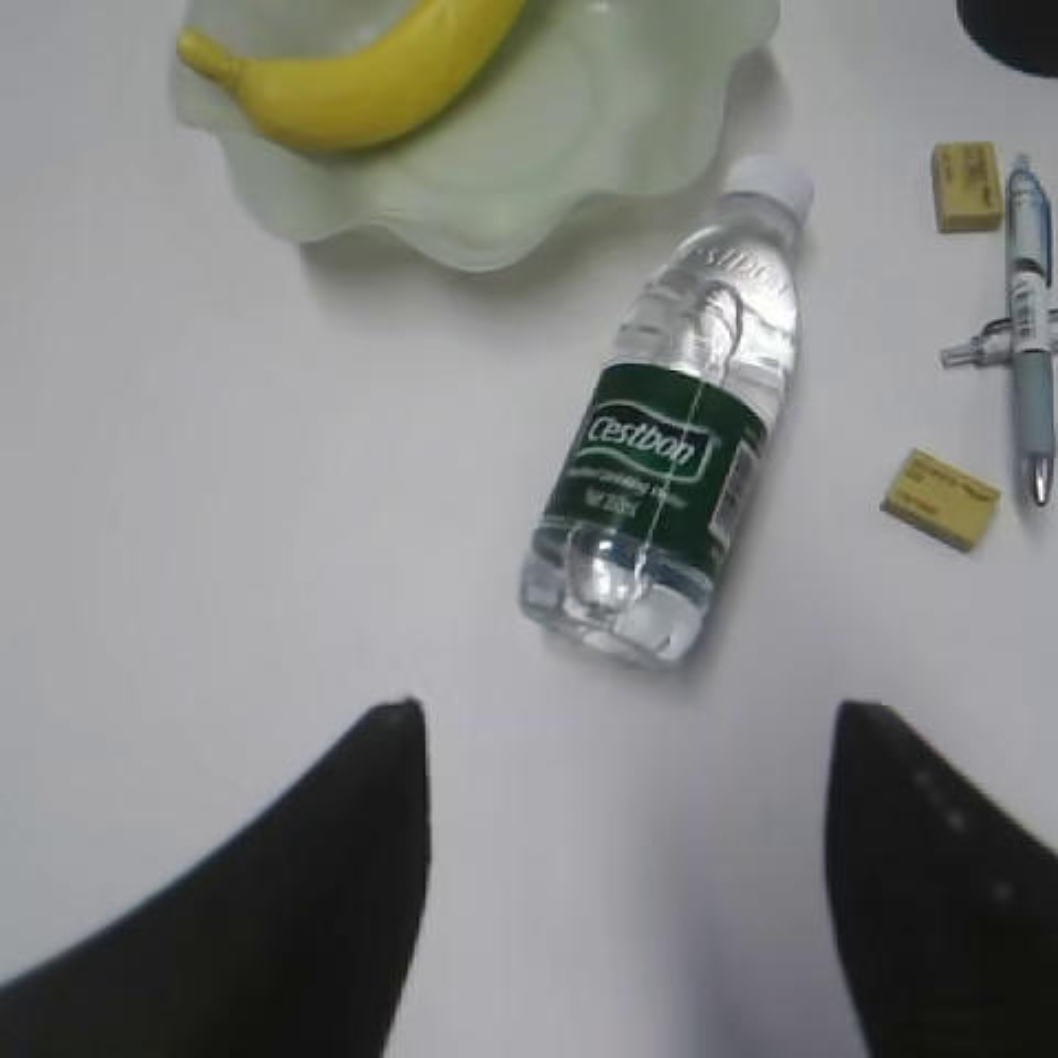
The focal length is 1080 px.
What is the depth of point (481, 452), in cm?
38.9
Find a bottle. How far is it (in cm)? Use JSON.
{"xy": [666, 441], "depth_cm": 32.4}
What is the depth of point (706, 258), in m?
0.357
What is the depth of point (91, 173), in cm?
44.6
